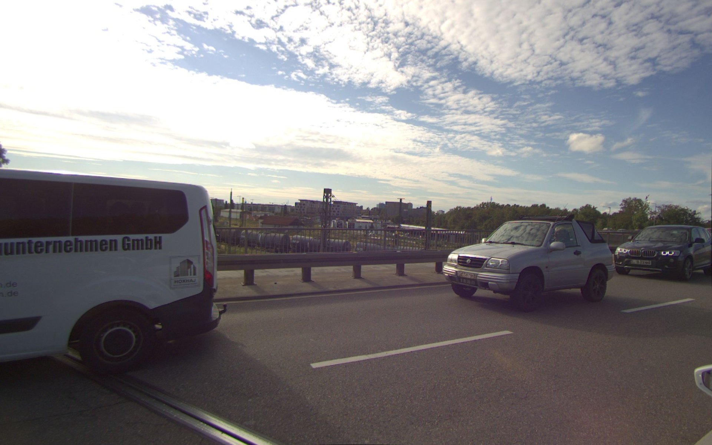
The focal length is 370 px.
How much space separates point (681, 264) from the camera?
11207 mm

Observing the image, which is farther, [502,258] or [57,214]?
[502,258]

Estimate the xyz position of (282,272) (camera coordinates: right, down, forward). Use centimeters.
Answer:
(-193, 114, 923)

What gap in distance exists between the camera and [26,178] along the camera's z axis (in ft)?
11.0

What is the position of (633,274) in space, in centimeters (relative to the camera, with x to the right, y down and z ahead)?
(869, 151, 1153)

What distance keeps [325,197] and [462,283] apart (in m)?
15.8

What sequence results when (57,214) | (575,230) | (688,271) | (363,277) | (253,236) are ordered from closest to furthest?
(57,214) < (575,230) < (363,277) < (253,236) < (688,271)

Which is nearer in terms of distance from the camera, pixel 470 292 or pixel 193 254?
pixel 193 254

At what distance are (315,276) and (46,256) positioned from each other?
5.83 metres

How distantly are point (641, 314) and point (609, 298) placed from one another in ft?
4.48

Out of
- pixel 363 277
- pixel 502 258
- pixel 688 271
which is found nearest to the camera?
pixel 502 258

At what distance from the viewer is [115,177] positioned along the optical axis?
12.1 ft

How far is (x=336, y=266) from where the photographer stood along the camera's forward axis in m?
10.3

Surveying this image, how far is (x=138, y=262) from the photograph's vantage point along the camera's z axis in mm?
3687

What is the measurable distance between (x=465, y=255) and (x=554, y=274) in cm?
174

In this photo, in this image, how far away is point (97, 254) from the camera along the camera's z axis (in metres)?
3.50

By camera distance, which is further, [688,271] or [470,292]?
[688,271]

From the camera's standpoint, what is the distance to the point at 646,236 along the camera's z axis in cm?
1144

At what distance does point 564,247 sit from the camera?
7.18m

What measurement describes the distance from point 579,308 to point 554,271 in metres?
0.74

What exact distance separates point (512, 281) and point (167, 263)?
212 inches

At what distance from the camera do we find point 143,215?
3.93 meters

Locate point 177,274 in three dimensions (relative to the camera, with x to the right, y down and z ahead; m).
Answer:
(-1.93, 0.51, 3.87)
